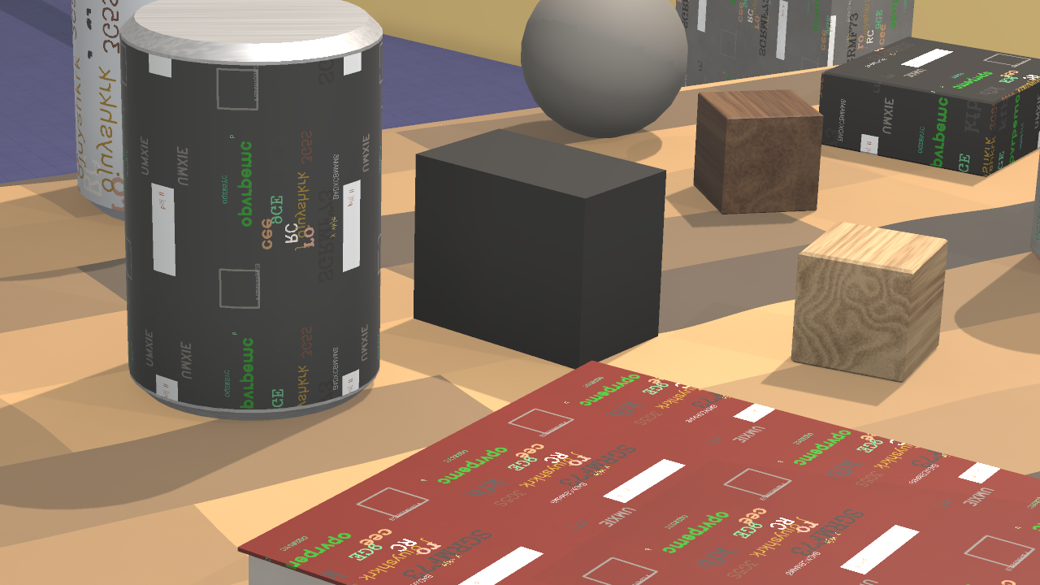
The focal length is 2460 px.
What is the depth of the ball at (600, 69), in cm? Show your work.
Actual size ≈ 6.4 cm
Opposite edges: (522, 69), (686, 69)
Size in the image = 686 - 522 = 164 px
Depth = focal length · actual size / size in the image = 2460 · 6.4 / 164 = 96.0 cm
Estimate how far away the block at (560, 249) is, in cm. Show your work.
Actual size ≈ 7.8 cm
Opposite edges: (414, 242), (661, 255)
Size in the image = √((661 - 414)² + (255 - 242)²) = 247 px
Depth = focal length · actual size / size in the image = 2460 · 7.8 / 247 = 77.7 cm
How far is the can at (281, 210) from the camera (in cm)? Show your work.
Actual size ≈ 7.2 cm
Opposite edges: (124, 210), (380, 210)
Size in the image = 380 - 124 = 256 px
Depth = focal length · actual size / size in the image = 2460 · 7.2 / 256 = 69.2 cm
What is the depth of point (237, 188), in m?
0.674
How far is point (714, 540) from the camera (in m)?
0.577
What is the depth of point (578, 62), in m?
0.951
